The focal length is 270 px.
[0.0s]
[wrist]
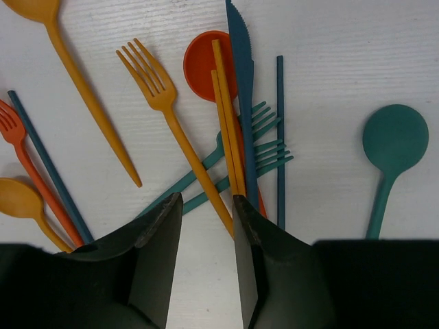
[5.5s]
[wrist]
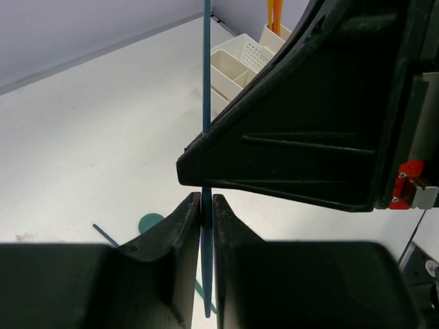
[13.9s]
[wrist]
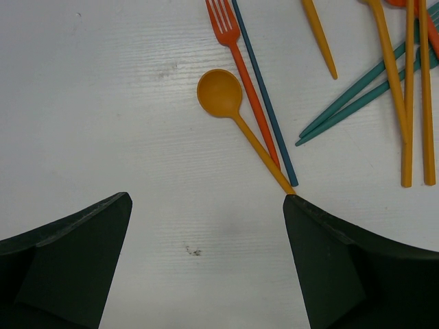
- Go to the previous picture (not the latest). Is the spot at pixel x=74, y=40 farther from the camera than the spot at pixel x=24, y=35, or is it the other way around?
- the spot at pixel x=74, y=40
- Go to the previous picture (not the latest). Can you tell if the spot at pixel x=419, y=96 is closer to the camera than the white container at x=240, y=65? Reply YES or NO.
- YES
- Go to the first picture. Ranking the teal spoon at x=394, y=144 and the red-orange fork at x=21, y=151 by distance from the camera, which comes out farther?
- the red-orange fork
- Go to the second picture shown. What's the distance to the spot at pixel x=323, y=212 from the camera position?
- 19.3 in
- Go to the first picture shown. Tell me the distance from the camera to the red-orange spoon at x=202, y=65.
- 6.6 in
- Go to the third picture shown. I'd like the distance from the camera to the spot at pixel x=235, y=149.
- 10.5 in
